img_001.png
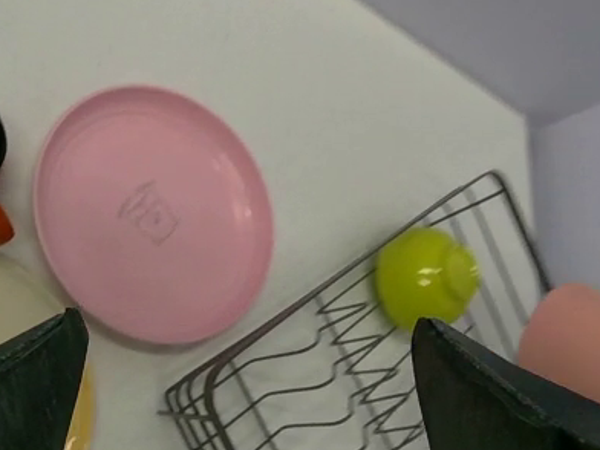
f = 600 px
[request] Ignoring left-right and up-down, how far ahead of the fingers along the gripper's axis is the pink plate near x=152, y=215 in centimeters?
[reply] 24.0 centimetres
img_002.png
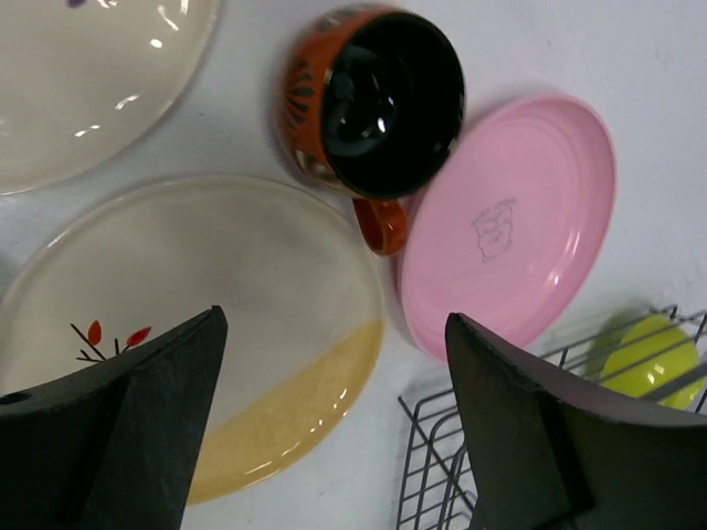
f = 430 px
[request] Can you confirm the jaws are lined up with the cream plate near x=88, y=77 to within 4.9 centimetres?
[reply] no
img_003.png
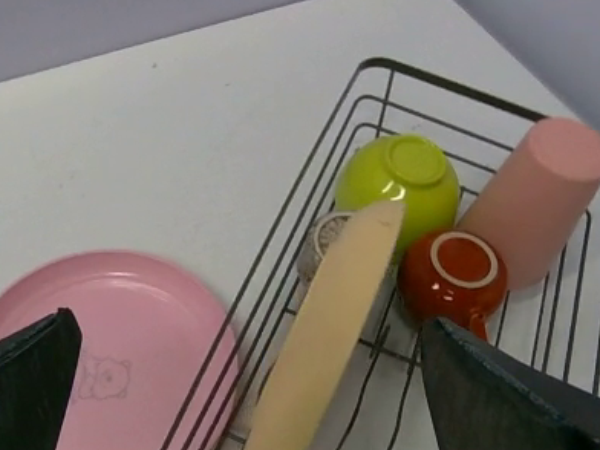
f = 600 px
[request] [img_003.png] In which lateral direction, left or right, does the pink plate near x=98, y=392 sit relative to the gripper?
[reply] left
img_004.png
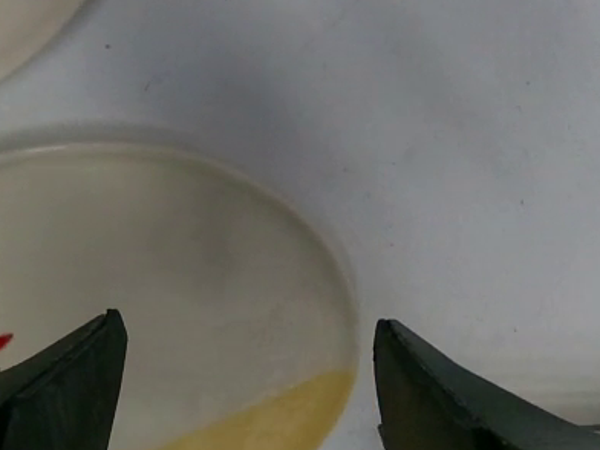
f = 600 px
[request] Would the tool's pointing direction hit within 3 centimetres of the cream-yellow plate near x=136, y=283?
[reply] no
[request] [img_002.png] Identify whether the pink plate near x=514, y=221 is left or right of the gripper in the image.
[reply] right
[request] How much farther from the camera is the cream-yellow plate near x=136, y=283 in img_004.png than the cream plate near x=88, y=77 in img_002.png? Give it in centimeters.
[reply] 5.8 centimetres
